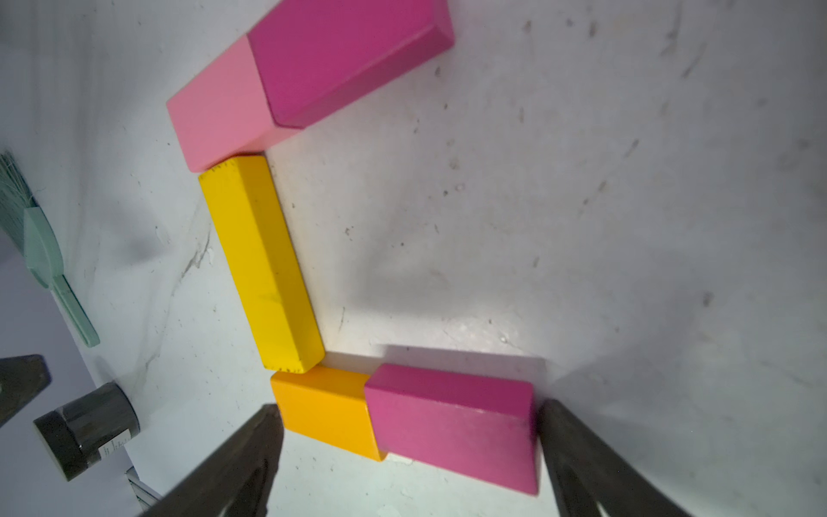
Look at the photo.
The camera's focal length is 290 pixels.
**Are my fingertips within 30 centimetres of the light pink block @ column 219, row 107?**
yes

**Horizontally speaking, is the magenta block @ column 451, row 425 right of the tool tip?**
yes

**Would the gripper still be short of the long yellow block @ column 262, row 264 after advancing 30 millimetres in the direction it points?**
yes

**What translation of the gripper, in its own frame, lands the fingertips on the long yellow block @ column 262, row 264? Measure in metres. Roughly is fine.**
left 0.06 metres, then up 0.03 metres, then forward 0.04 metres

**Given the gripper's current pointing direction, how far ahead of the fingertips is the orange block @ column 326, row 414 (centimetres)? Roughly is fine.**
~2 centimetres

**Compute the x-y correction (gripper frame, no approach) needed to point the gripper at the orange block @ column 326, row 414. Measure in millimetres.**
left 37 millimetres, then down 28 millimetres

